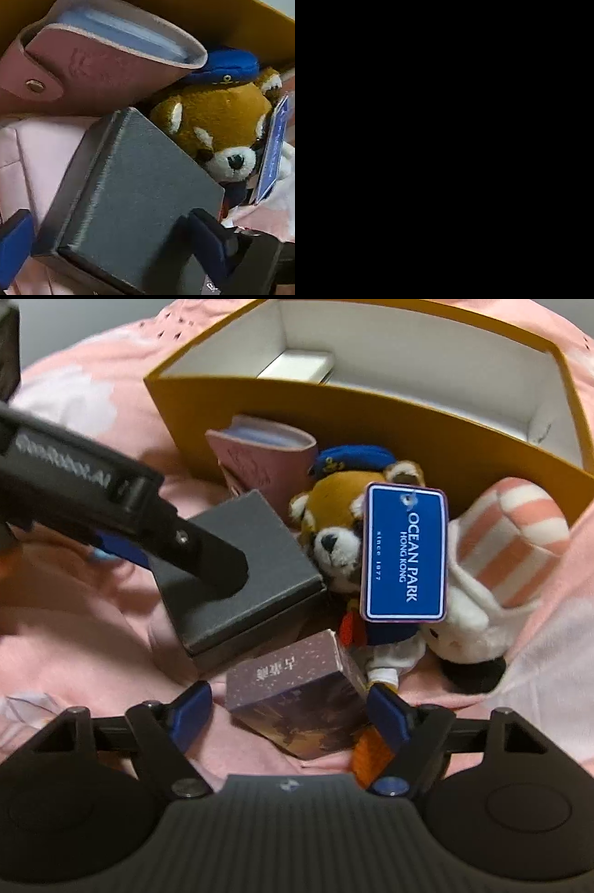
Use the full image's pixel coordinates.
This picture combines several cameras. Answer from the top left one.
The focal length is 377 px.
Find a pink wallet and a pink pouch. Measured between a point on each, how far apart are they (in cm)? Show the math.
Pink wallet: at (98, 57), depth ≈ 15.0 cm
Pink pouch: at (32, 154), depth ≈ 16.3 cm
Gap across the image ≈ 5.0 cm
Depth gap = 16.3 - 15.0 = 1.3 cm
Distance = √(gap across the image² + depth gap²) = √(5.0² + 1.3²) = 5.2 cm
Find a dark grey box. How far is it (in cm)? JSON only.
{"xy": [139, 194], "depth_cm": 14.3}
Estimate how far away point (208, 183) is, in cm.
16.9
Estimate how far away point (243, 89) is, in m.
0.175
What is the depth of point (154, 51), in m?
0.154
